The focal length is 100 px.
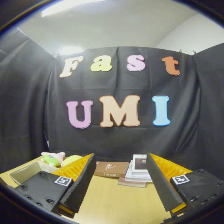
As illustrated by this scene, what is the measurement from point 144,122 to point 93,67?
2.816ft

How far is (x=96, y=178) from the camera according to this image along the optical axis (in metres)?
0.51

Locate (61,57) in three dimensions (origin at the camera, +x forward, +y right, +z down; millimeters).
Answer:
(1121, -727, -873)

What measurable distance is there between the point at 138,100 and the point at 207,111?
0.73 meters

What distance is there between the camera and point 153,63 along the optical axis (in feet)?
3.01

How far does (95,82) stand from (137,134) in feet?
2.33

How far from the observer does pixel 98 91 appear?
3.236 ft

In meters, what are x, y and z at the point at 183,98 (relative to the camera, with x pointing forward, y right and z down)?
(0.826, 0.701, -0.168)

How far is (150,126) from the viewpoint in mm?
878

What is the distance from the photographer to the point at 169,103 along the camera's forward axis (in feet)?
2.84

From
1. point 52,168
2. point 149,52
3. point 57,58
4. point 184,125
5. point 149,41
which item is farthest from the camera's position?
point 149,41

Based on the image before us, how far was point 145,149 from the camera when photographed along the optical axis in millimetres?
857

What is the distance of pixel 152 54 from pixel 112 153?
1307 mm

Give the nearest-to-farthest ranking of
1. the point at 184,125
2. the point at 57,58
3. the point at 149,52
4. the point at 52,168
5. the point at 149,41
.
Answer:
the point at 52,168 < the point at 184,125 < the point at 149,52 < the point at 57,58 < the point at 149,41

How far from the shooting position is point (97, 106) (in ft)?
3.20

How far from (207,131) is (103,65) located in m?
1.32

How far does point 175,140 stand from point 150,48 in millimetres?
1209

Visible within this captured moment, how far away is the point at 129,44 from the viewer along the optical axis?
148.1cm

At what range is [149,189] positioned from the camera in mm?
350

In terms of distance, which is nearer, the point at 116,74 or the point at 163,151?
the point at 163,151

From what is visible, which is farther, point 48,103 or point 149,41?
point 149,41

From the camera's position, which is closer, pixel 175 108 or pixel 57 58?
pixel 175 108

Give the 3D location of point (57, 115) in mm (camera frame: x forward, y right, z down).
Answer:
(1047, -620, 40)
